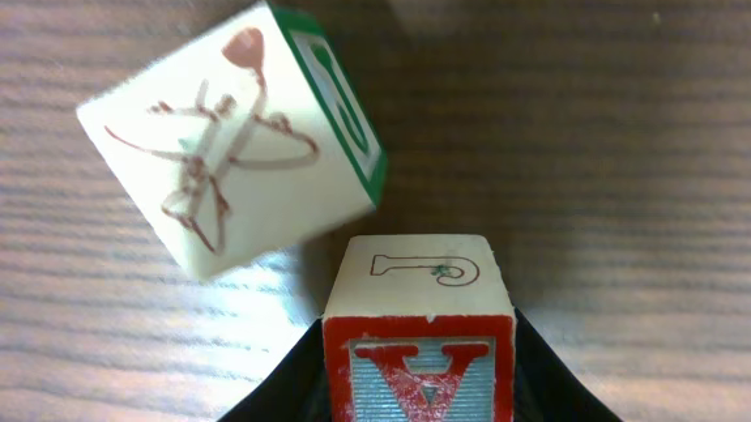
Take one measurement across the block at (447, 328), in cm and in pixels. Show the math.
True span ≈ 3.0 cm
Edge pixels: (323, 328), (515, 328)
Span in pixels = 515 − 323 = 192 px
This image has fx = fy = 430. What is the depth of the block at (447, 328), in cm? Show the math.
Depth = focal length × true span / span in pixels = 430 × 3.0 / 192 = 6.7 cm
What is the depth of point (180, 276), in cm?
9.5
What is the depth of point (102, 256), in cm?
9.4
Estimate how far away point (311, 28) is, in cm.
7.2
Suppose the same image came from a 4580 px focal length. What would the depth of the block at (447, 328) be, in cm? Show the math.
Depth = focal length × true span / span in pixels = 4580 × 3.0 / 192 = 71.6 cm
